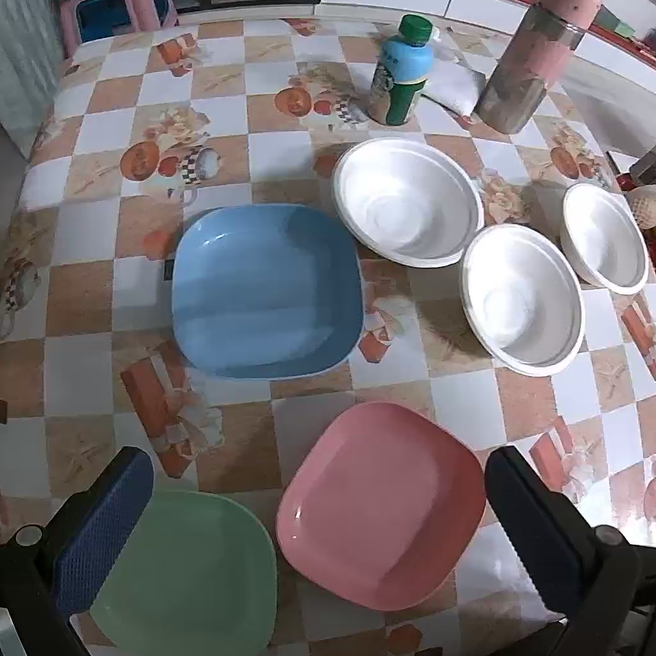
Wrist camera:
I need the width of the blue plate at pixel (267, 289).
(A) 0.057 m
(B) 0.089 m
(C) 0.140 m

(C)

How far does the camera sit from the green plate at pixel (189, 594)?
(A) 0.231 m
(B) 0.093 m
(C) 0.147 m

(A)

